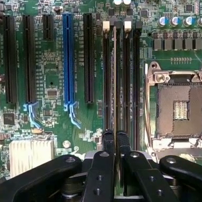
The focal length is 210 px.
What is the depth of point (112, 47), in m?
0.21
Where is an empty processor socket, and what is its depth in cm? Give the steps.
Pixel: (182, 109)
Endpoints: (181, 83), (181, 138)
Apparent span = 138 - 83 = 55 px
Physical span: about 5.8 cm
Distance from the camera = focal length * physical span / apparent span = 210 * 5.8 / 55 = 22.1 cm
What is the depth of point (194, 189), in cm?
9.1
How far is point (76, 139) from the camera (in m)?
0.22
